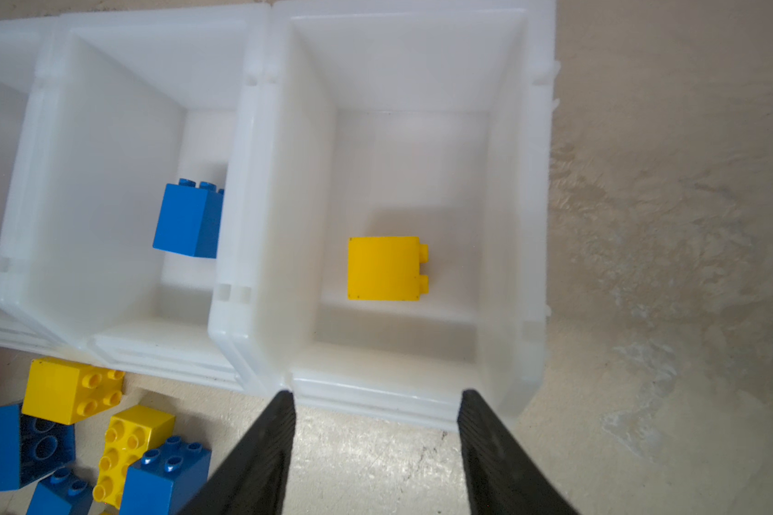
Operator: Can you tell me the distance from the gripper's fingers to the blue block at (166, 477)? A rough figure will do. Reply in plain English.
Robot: The blue block at (166, 477) is 167 millimetres away.
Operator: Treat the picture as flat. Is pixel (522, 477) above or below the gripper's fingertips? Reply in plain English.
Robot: In the picture, pixel (522, 477) is below the gripper's fingertips.
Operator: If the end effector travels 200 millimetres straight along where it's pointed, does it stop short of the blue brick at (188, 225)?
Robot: no
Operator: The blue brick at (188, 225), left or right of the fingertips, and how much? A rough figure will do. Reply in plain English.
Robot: 111 millimetres left to line up with the blue brick at (188, 225).
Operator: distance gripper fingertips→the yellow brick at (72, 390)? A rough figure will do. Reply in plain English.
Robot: About 218 millimetres straight-line.
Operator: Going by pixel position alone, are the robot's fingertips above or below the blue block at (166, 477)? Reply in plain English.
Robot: In the picture, the robot's fingertips are above the blue block at (166, 477).
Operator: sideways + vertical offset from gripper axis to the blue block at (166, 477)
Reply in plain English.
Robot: The alignment correction needed for the blue block at (166, 477) in the gripper's frame is 120 millimetres left and 109 millimetres down.
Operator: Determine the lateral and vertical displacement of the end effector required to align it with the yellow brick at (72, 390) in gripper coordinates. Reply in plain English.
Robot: The sideways and vertical offset from the gripper's axis to the yellow brick at (72, 390) is 190 millimetres left and 81 millimetres down.
